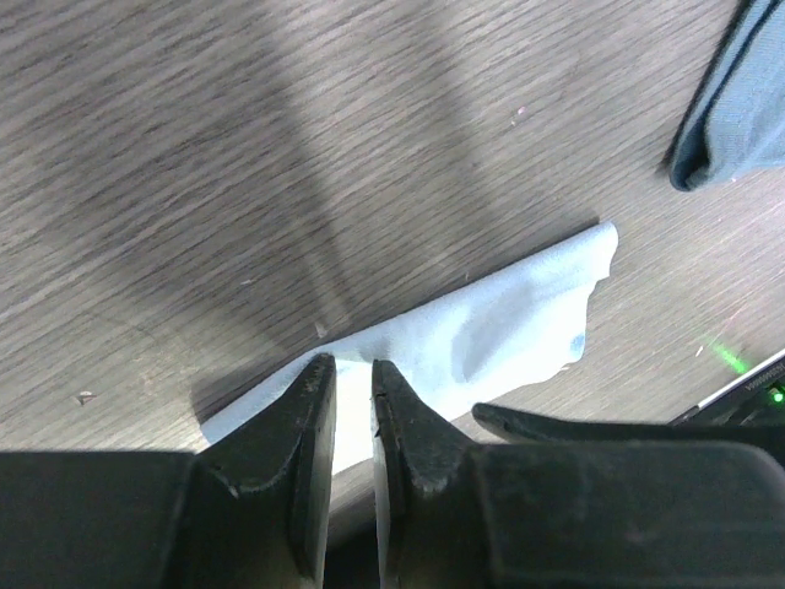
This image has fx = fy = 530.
Only counting the approach direction, the cloth near (483, 342) is forward of the fingertip plane by 1.9 centimeters.
The gap from the gripper tips to the dark blue-grey garment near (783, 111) is around 15.4 centimeters.
The left-right offset of the cloth near (483, 342) with respect to the end effector is 4.4 centimeters to the right.
